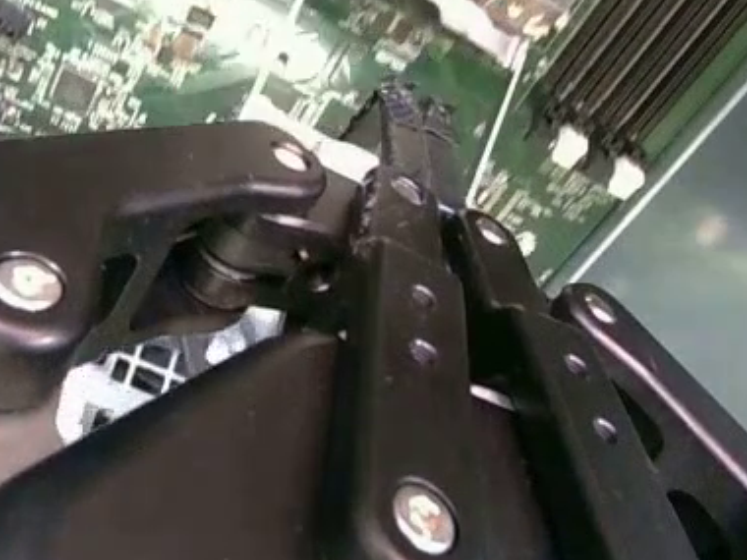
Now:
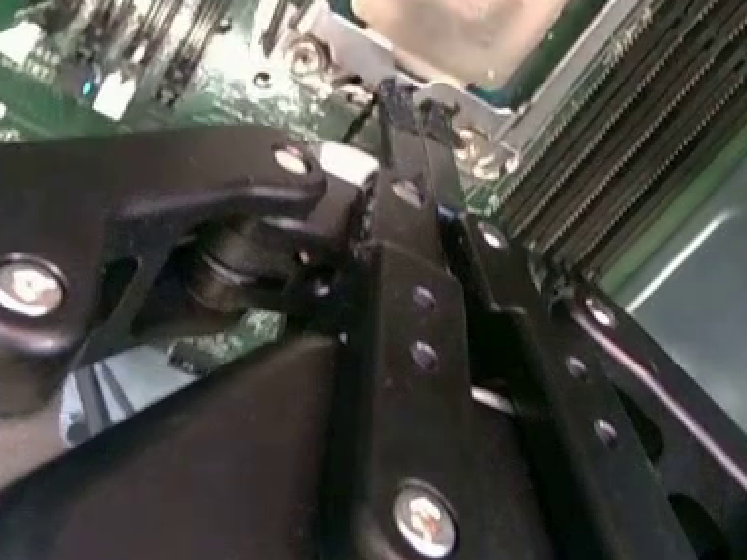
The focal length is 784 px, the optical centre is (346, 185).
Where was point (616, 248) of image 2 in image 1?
[659, 109]
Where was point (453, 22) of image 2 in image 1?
out of view
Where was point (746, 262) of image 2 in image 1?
out of view
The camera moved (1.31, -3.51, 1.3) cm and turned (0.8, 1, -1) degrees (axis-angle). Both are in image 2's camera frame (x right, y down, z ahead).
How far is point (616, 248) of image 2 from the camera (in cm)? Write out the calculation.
Same point in image 1: (659, 109)
Lens distortion: small
With the camera's turn undone = (659, 109) rotated by (-0.8, -1, 1) degrees = (644, 126)
Disparity in y = 126 - 248 = -122 px
Pixels from centre = 126 - 185 = -59 px
Depth = (focal length * move down - pixels from centre * move ahead) / disparity = (784 * (-3.51) - (-59) * 1.3) / (-122) = (-2751.84 - (-76.7)) / (-122) = -2675.14 / (-122) = 21.9 cm
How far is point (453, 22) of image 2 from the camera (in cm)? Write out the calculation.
Same point in image 1: out of view, so can't triangulate
Estimated depth ≈ 17.9 cm
